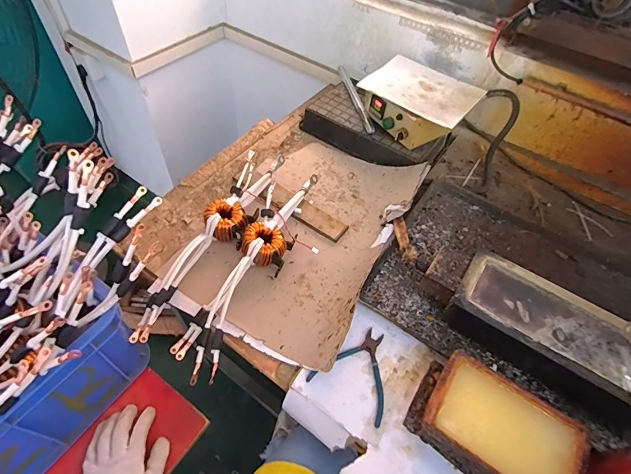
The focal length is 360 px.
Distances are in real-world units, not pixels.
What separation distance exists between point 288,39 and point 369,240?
2.652ft

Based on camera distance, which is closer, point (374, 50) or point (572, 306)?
point (572, 306)

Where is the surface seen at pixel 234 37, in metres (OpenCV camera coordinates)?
(-0.295, -0.723, 1.313)

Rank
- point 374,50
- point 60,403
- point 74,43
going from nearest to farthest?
point 60,403, point 374,50, point 74,43

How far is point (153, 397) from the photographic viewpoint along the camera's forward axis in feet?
2.064

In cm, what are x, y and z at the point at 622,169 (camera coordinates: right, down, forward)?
(72.7, -16.0, 85.6)

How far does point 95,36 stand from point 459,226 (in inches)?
53.12

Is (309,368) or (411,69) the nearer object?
(309,368)

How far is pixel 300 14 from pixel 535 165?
82.1 cm

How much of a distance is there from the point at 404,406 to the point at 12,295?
577mm

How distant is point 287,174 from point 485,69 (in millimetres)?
558

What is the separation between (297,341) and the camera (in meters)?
0.641

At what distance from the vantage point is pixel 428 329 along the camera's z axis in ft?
2.125

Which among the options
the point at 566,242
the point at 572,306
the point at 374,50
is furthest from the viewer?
the point at 374,50

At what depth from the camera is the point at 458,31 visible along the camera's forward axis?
0.897m

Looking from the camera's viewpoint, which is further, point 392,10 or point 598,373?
point 392,10

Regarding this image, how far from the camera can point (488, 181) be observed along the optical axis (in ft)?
3.023

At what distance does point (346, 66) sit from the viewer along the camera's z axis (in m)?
1.130

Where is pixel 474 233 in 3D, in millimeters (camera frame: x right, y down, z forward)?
(352, -8, 799)

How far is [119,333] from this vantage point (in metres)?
0.552

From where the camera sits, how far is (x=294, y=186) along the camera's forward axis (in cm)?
89.3

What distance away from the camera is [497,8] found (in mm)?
865

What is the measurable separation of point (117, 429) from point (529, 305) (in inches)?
27.33
